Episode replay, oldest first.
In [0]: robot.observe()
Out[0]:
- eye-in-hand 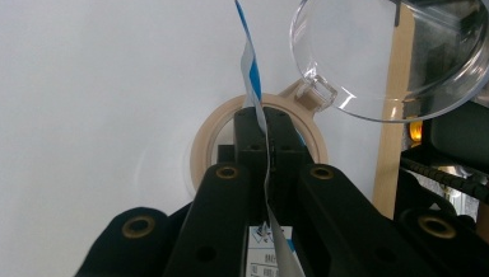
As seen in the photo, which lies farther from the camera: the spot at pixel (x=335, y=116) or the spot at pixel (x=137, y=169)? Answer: spot at pixel (x=335, y=116)
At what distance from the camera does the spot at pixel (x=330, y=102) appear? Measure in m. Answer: 0.153
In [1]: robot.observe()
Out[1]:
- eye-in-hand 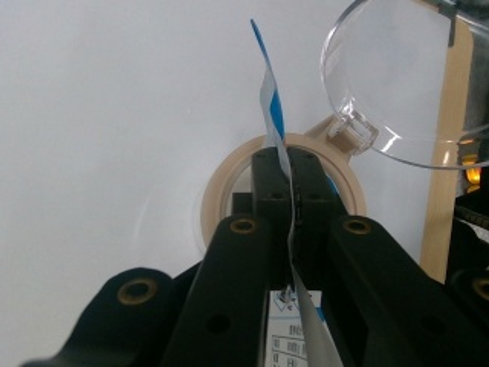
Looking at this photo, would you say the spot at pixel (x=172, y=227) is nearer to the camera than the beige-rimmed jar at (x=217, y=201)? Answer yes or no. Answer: No
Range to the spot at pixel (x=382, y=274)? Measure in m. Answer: 0.062
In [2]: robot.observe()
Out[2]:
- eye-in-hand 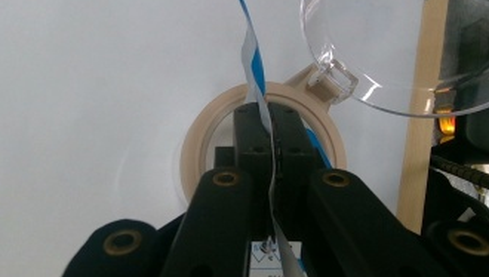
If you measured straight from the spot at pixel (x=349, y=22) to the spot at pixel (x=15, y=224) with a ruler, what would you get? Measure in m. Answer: 0.296
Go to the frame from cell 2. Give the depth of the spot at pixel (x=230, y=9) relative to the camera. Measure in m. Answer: 0.256
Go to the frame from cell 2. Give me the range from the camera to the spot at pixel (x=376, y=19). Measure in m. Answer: 0.294
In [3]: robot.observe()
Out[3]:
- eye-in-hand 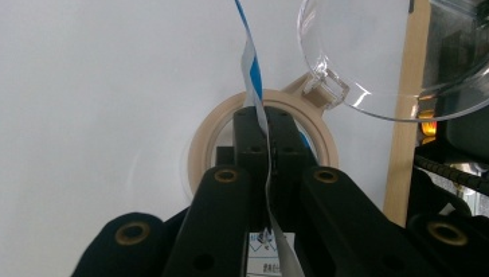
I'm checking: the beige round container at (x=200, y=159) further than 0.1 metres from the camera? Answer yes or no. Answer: Yes
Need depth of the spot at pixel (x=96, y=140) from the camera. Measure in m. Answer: 0.213
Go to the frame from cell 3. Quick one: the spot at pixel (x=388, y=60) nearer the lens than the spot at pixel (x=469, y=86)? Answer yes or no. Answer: No
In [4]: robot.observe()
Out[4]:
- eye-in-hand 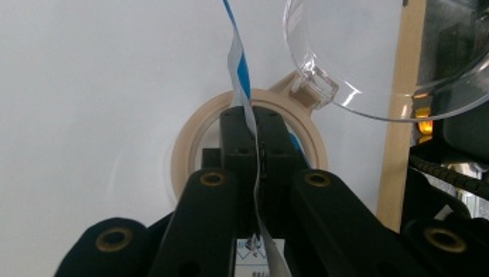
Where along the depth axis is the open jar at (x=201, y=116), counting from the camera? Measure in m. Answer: 0.145
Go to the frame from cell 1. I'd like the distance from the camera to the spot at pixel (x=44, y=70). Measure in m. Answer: 0.228
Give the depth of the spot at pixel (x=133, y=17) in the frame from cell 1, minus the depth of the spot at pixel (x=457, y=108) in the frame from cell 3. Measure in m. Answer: 0.127
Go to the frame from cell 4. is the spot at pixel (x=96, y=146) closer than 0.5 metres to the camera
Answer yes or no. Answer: Yes
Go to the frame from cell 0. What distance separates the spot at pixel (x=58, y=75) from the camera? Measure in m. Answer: 0.216
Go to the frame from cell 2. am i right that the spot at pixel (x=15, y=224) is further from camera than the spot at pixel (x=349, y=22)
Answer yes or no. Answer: No
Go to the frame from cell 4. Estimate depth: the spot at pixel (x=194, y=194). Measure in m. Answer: 0.073
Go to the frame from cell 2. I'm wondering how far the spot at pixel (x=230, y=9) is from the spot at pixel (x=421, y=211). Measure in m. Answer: 0.236
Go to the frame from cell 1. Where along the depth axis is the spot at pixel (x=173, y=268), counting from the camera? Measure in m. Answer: 0.227
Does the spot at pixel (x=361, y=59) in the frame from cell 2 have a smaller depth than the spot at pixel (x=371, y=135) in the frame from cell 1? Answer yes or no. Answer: No
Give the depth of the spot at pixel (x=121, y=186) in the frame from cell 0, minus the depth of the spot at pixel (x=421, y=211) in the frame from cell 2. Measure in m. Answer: -0.065
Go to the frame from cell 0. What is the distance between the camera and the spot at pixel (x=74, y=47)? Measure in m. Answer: 0.223
